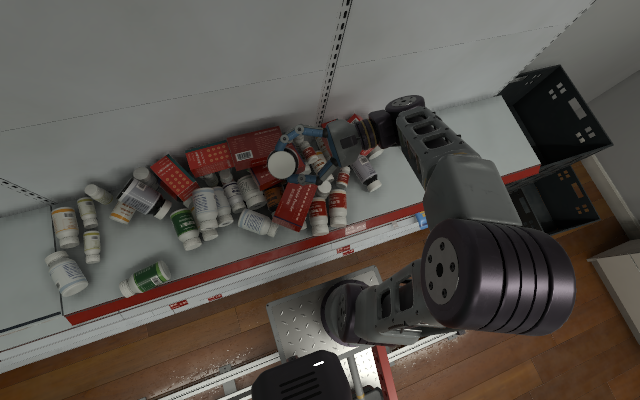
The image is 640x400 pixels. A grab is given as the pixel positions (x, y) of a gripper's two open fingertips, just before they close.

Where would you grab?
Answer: [[140, 267], [151, 293]]

